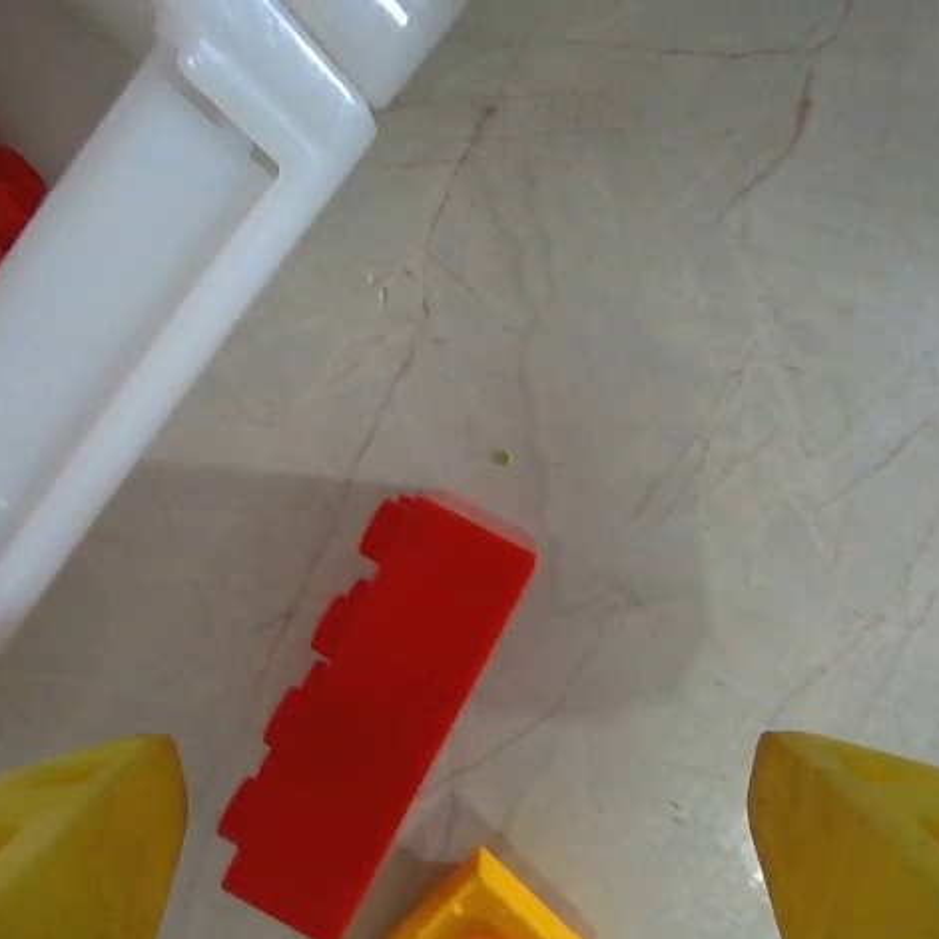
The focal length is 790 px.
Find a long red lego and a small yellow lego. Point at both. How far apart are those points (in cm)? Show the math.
Long red lego: pixel (405, 642), depth ≈ 10.8 cm
Small yellow lego: pixel (481, 916), depth ≈ 12.7 cm
Offset in the image plane ≈ 5.0 cm
Depth offset = 12.7 - 10.8 = 1.9 cm
Straight-line distance = √(offset in the image plane² + depth offset²) = √(5.0² + 1.9²) = 5.3 cm
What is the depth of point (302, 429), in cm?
14.0
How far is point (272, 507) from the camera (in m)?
0.141
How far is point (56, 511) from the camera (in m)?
0.101
